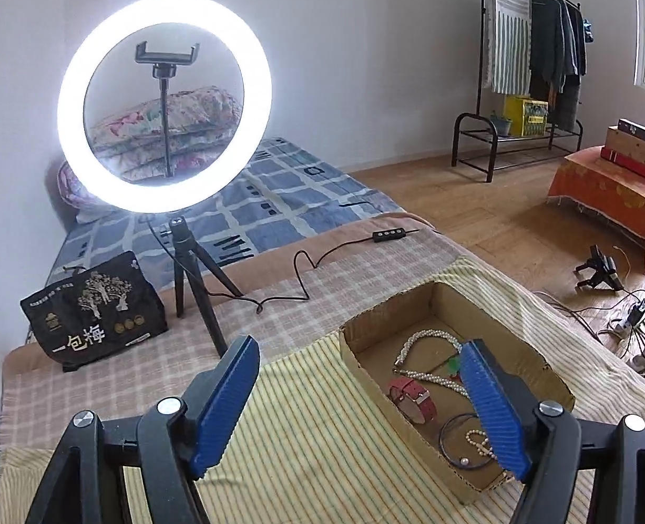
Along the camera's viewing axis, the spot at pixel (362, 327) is 40 centimeters out.
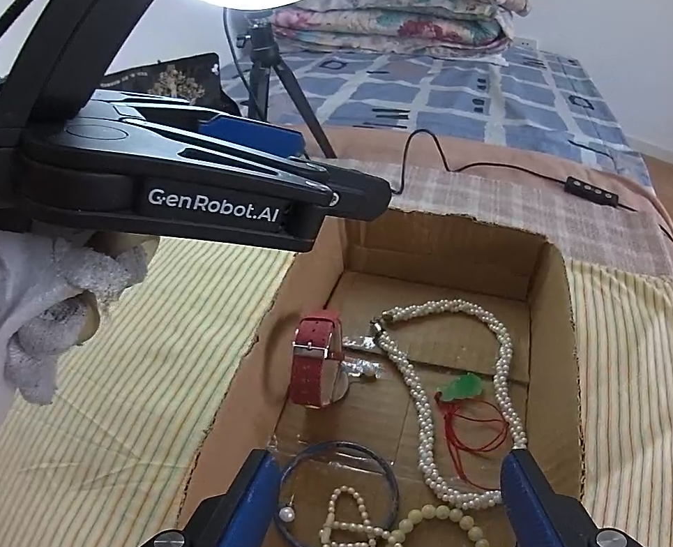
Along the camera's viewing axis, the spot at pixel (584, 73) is 104 centimeters out.
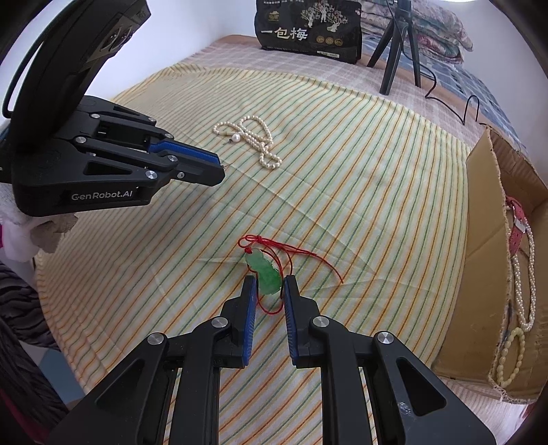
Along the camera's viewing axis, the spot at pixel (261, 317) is 12 centimeters out.
